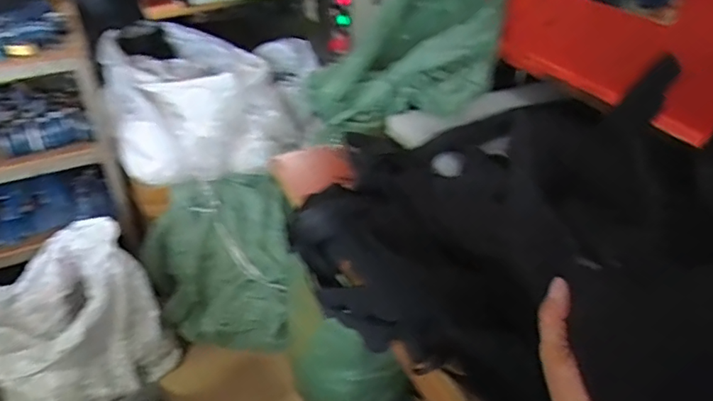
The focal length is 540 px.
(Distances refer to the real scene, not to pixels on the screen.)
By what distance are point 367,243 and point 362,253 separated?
0.055 ft

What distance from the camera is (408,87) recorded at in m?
1.070

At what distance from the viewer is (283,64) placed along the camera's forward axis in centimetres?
184.5

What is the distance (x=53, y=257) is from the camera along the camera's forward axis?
152.6 centimetres

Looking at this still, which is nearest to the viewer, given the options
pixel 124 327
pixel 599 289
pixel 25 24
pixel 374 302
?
pixel 599 289

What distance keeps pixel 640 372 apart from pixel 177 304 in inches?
59.97

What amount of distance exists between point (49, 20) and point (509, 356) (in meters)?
1.522

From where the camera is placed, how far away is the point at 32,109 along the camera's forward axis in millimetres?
1622

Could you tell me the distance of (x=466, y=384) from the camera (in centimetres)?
54.7

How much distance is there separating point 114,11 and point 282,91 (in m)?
0.606

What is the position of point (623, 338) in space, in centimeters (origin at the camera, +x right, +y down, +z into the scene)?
(19.7, 10.1, 41.0)

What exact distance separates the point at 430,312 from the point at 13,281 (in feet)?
4.693

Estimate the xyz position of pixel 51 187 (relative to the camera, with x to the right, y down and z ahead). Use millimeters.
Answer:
(-970, -43, 1690)

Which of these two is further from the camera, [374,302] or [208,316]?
[208,316]

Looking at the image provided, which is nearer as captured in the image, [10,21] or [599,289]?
[599,289]

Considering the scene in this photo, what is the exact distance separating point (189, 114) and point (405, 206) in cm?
106.6

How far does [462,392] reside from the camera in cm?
54.7

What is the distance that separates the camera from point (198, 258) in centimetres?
165.3

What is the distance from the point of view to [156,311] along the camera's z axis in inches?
64.23

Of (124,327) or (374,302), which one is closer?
(374,302)

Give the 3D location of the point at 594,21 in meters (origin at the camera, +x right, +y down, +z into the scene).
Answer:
(0.359, -0.271, 0.834)

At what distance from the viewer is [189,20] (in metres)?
1.802

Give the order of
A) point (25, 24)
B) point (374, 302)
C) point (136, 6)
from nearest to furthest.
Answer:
point (374, 302)
point (25, 24)
point (136, 6)
